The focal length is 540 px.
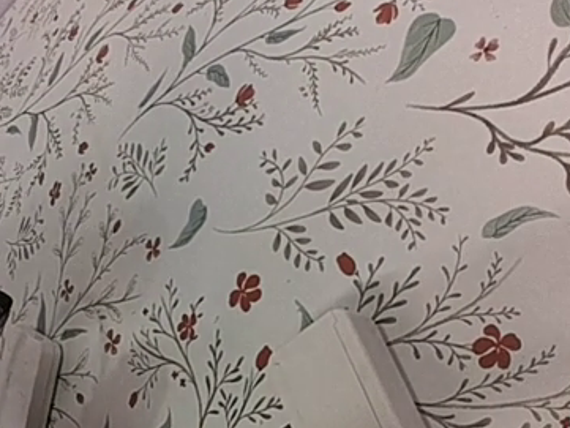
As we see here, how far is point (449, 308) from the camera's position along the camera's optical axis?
0.539ft

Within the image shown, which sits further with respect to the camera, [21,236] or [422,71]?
[21,236]

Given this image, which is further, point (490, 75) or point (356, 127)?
point (356, 127)

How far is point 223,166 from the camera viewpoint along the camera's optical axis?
24.6 cm

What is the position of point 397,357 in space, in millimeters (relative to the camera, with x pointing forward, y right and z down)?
(170, 37, 46)

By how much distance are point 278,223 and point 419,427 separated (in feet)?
0.33

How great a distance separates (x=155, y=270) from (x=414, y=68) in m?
0.15

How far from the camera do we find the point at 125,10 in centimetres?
35.7

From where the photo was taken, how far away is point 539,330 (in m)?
0.14

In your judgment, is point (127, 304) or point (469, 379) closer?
point (469, 379)

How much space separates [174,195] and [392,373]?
5.84 inches

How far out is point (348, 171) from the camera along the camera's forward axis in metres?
0.20

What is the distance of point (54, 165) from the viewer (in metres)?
0.36

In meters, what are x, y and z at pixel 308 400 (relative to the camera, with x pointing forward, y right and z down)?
(0.161, 0.008, 0.058)

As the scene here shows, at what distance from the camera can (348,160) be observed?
0.671 ft

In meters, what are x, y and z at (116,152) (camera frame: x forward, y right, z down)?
(0.310, -0.100, -0.038)

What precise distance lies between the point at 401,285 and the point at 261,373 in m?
0.07

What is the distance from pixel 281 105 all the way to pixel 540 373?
15.2 cm

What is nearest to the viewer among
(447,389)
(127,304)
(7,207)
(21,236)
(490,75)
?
(447,389)

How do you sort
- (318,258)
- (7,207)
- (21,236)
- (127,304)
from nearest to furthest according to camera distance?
1. (318,258)
2. (127,304)
3. (21,236)
4. (7,207)

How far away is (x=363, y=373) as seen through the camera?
0.500ft

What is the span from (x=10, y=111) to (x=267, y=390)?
1.300 ft

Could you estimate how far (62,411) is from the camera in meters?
0.28
